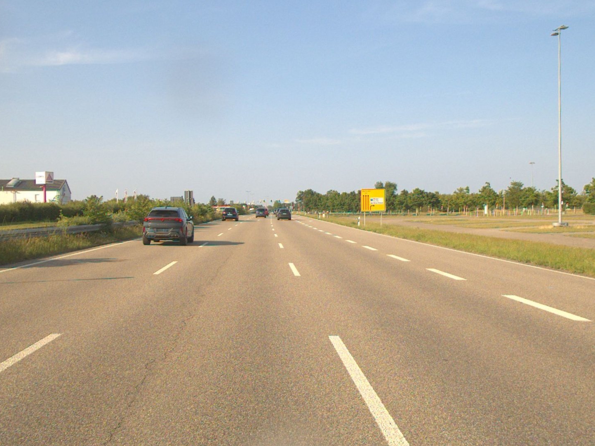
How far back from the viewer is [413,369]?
6588mm

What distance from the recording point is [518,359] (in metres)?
7.07

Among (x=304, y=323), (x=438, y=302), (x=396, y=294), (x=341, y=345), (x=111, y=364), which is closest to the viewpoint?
(x=111, y=364)

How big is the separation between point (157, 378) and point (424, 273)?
1169 centimetres

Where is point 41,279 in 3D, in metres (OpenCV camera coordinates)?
(-5.52, 1.16, 14.47)

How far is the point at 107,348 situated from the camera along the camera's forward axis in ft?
24.4

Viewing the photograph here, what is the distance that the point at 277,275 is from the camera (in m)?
16.1

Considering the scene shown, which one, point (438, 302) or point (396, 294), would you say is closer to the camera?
point (438, 302)

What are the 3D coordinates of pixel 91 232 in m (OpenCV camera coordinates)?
(-9.56, 0.42, 31.03)

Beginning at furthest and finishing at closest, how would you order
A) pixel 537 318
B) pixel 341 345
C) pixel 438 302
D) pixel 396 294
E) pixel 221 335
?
1. pixel 396 294
2. pixel 438 302
3. pixel 537 318
4. pixel 221 335
5. pixel 341 345

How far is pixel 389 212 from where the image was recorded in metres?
68.3

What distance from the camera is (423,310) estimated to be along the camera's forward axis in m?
10.6

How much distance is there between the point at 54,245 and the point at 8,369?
717 inches

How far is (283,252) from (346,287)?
10.9m

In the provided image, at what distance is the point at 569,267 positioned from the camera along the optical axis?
62.3 ft

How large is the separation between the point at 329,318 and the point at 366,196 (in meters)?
59.3

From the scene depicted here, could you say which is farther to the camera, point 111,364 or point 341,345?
point 341,345

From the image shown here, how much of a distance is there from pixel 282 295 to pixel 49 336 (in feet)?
16.2

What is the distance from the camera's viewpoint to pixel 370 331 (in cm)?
868

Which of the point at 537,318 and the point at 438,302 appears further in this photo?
the point at 438,302

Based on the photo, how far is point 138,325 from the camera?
9005 mm

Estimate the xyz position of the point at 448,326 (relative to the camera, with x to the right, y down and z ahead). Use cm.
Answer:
(205, 134, 904)

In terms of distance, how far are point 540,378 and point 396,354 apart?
1577 mm
